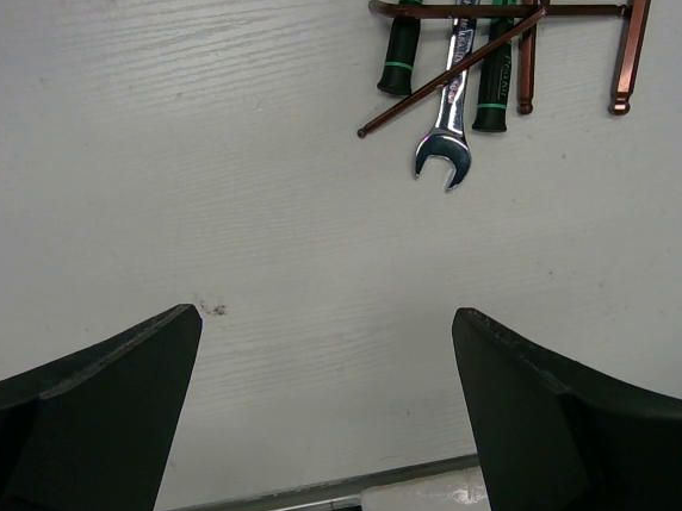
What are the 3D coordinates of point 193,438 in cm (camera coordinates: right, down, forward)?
(-9.9, 12.3, 30.9)

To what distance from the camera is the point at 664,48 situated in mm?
269

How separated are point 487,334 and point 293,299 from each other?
0.607ft

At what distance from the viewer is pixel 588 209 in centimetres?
28.7

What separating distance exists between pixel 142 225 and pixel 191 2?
5.03 inches

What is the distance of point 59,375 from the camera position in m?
0.087

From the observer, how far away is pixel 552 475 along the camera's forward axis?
0.265 ft

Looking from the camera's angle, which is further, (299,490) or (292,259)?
(299,490)

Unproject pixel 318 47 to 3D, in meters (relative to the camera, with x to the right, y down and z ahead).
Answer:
(-0.012, -0.117, 0.262)

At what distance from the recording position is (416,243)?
28.7 cm

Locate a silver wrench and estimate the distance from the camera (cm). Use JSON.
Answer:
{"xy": [442, 149], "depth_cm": 27.4}

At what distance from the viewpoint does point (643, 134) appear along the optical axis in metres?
0.279

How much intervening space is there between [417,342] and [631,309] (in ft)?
0.468

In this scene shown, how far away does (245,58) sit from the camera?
0.858 ft

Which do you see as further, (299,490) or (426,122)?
(299,490)

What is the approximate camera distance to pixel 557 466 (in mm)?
79

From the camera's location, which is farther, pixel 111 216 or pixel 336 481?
pixel 336 481

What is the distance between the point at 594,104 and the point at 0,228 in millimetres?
360
